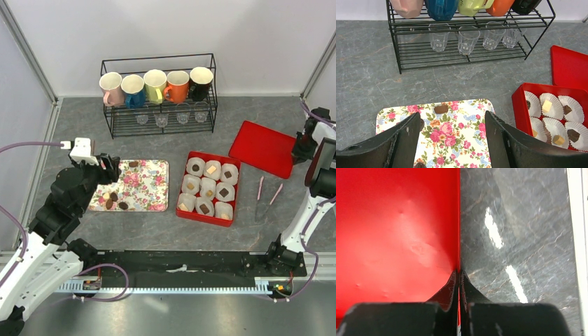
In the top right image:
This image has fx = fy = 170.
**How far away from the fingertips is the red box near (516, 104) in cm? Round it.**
Approximately 35 cm

